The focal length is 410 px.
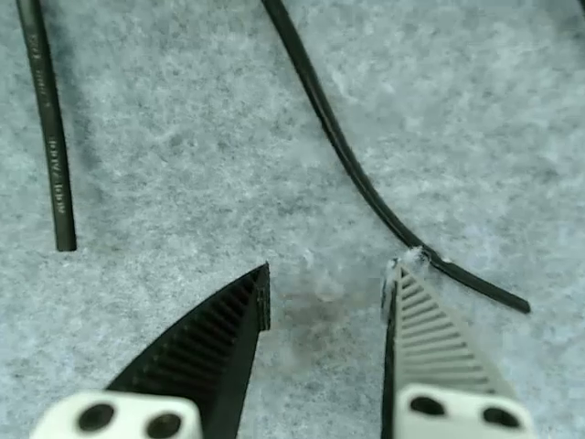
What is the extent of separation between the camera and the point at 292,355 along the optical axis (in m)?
0.159

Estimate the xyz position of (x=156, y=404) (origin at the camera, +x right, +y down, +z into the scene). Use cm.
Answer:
(-2.4, 3.2, 7.2)

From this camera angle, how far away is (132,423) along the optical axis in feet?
0.225

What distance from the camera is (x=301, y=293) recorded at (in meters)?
0.145

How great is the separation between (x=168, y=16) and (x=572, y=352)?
0.175 m

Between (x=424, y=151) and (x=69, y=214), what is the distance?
0.340 ft

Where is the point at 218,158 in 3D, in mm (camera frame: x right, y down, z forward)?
(-22, -18, 123)

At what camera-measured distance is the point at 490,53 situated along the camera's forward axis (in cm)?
10.7

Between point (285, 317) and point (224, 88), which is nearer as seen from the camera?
point (224, 88)

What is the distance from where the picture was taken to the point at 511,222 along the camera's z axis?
12.9 centimetres

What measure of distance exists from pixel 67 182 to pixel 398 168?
95 millimetres

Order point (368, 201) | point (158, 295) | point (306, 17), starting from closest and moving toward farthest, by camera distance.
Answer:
point (306, 17) < point (368, 201) < point (158, 295)

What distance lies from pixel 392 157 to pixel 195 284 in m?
0.079

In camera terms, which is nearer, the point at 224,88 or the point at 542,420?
the point at 224,88

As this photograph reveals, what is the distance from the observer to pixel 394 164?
0.122m

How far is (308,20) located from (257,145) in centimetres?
3.6

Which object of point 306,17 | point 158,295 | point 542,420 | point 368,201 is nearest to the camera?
point 306,17

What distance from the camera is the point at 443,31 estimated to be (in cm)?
10.5

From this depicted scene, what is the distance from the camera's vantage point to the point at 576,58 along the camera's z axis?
0.350 ft

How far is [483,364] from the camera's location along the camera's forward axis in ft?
0.273

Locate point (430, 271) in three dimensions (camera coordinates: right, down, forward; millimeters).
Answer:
(46, 17, 138)

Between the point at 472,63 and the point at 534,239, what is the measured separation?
60 mm

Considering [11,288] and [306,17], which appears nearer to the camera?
[306,17]
